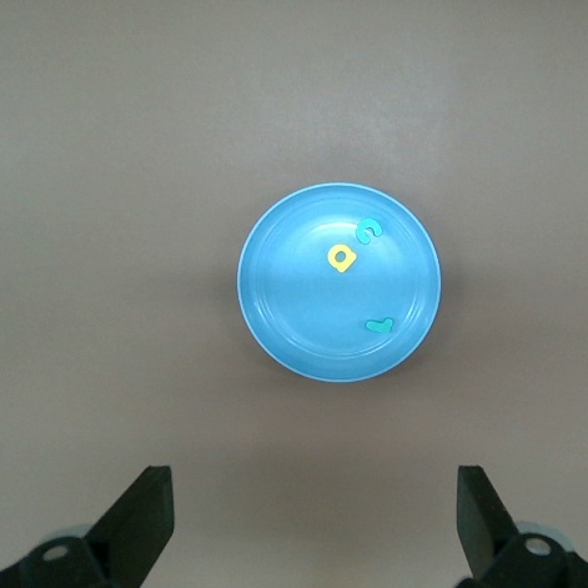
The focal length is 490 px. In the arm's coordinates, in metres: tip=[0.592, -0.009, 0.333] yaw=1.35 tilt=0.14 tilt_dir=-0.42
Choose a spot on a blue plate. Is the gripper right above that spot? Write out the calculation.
Blue plate: pixel (338, 269)
Going straight down, the gripper lands at: (345, 281)
Offset right in the image ≈ -0.007 m
Offset up in the image ≈ 0.013 m
Image right, in the arm's axes = (cos(yaw), sin(yaw)) = (cos(1.35), sin(1.35)) = (0.219, 0.976)
Image up, in the arm's axes = (-sin(yaw), cos(yaw)) = (-0.976, 0.219)
Move = offset right × image right + offset up × image up = -0.007 × (0.219, 0.976) + 0.013 × (-0.976, 0.219) = (-0.014, -0.004) m
Goal = tip + move = (0.592, -0.009) + (-0.014, -0.004) = (0.578, -0.013) m
Length of the move = √((-0.014)² + (-0.004)²) = 0.015 m
Lined up (within 0.02 m)? 0.015 < 0.02, so yes
